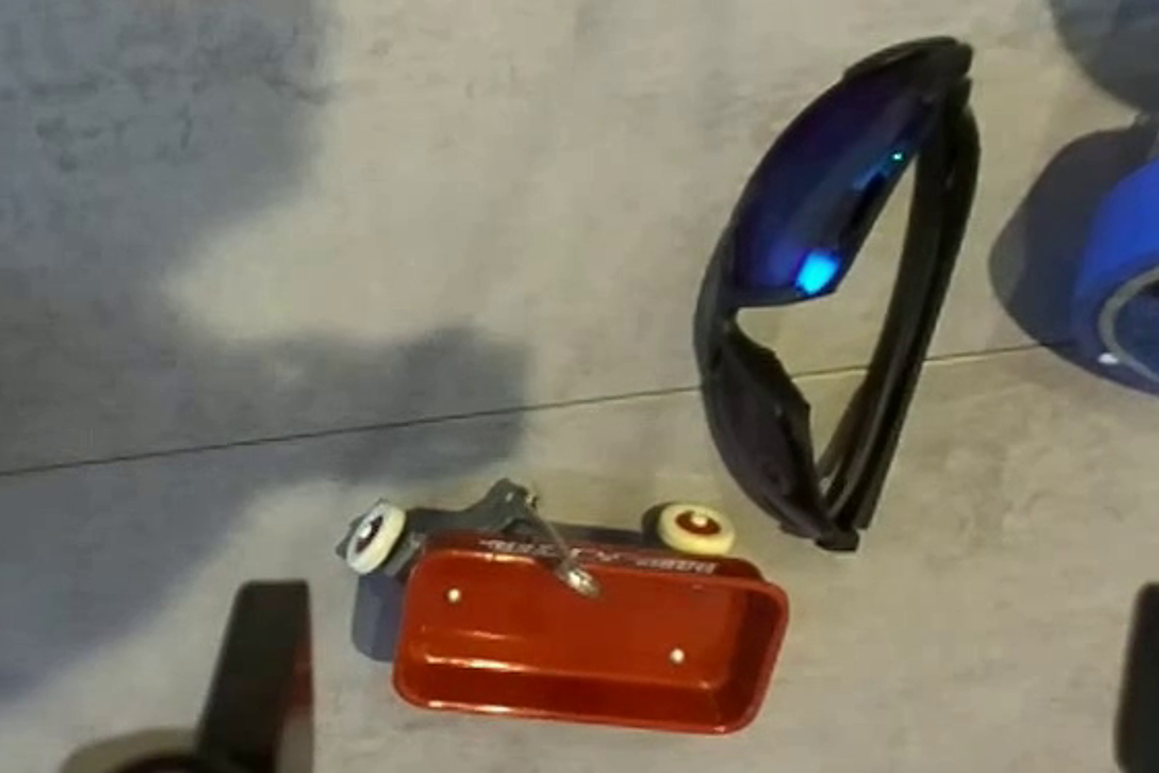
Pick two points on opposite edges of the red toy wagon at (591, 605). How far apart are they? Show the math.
Physical size ≈ 10.2 cm
Edges: (405, 588), (785, 624)
Size in the image = √((785 − 405)² + (624 − 588)²) = 382 px
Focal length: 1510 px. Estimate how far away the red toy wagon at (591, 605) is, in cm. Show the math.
Distance = focal length × physical size ÷ size in the image = 1510 × 10.2 ÷ 382 = 40.3 cm
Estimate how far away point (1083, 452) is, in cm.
41.9
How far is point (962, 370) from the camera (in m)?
0.405
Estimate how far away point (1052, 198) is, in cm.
38.0
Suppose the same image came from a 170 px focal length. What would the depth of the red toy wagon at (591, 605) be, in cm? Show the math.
Distance = focal length × physical size ÷ size in the image = 170 × 10.2 ÷ 382 = 4.5 cm
